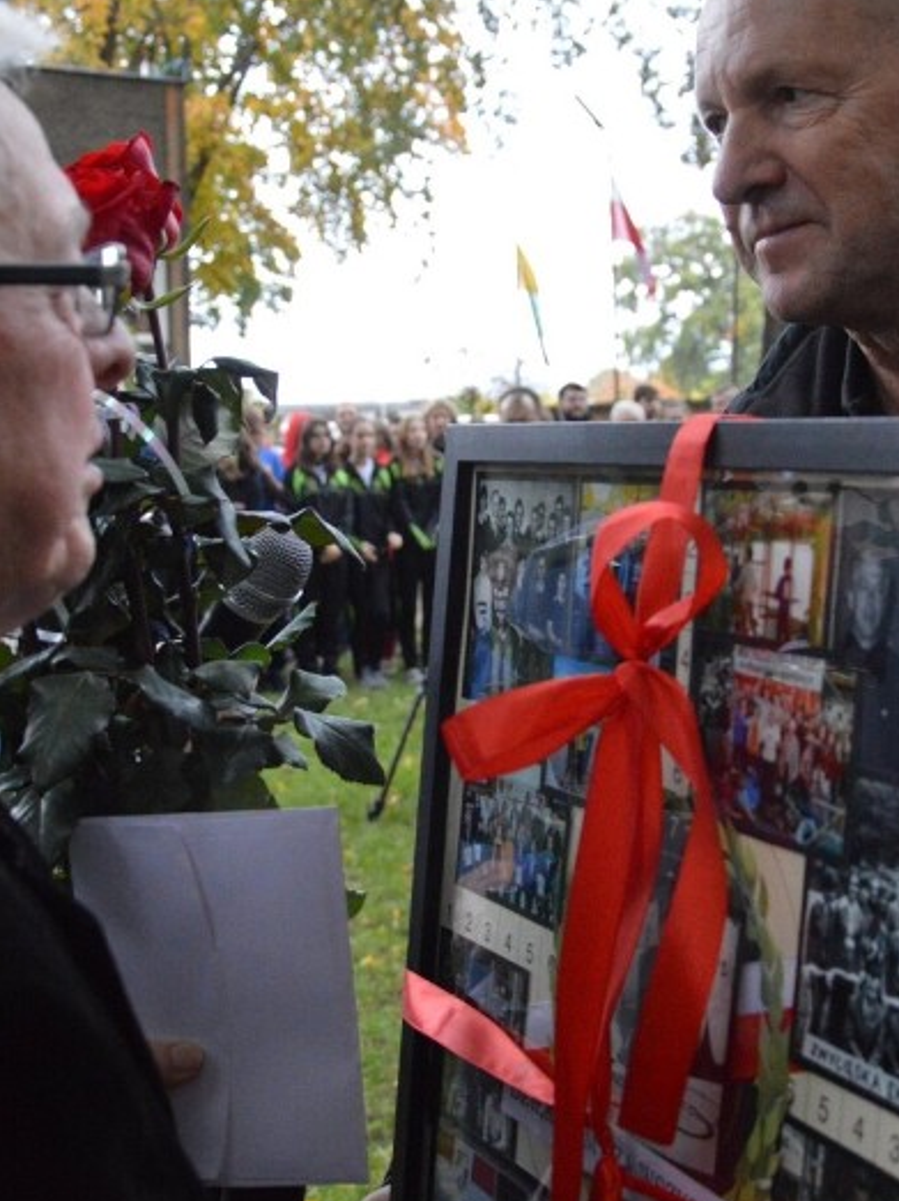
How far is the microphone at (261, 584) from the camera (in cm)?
202.0
